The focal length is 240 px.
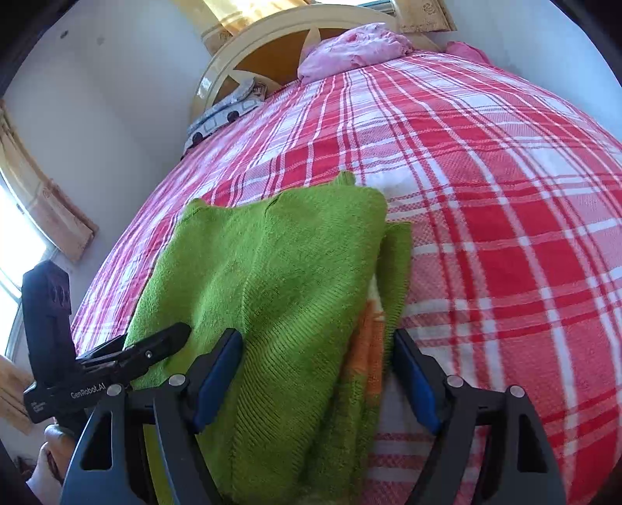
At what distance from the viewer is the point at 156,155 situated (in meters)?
1.66

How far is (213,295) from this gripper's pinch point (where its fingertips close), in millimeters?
73

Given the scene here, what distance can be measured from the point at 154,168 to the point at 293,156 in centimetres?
205.3

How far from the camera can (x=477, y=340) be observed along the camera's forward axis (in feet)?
0.30

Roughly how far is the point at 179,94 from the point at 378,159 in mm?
1934

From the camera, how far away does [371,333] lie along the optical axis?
99 mm

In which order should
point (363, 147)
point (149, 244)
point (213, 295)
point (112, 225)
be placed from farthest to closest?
point (112, 225), point (149, 244), point (363, 147), point (213, 295)

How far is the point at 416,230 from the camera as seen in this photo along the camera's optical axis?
147mm

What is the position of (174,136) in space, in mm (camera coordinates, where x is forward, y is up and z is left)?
(1534, 1101, 1156)

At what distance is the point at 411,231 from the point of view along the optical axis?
141 millimetres

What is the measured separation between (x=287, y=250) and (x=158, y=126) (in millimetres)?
2191

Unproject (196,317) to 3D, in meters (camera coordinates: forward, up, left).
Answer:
(0.153, -0.035, 0.082)

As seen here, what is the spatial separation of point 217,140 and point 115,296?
771mm

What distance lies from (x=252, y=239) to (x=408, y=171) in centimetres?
14.4

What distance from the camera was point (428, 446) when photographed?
73 mm

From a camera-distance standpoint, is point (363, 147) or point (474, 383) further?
point (363, 147)

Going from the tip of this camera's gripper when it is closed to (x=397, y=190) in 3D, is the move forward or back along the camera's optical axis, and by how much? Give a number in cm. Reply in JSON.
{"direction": "forward", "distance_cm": 5.0}

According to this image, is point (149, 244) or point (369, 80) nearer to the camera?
point (149, 244)

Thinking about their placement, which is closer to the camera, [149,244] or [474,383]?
[474,383]

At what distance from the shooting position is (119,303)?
0.34 metres

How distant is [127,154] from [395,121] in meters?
2.14

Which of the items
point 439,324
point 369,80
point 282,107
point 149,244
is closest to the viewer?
point 439,324

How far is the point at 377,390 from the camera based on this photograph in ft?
0.29

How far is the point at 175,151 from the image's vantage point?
5.388ft

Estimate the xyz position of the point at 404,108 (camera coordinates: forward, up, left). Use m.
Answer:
(0.272, 0.230, -0.130)

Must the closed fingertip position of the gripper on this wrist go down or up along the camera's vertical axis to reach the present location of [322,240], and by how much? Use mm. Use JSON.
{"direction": "up", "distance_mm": 51}

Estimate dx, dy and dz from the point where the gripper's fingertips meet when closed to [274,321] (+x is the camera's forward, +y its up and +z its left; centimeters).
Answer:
(-2.1, 1.2, 1.9)
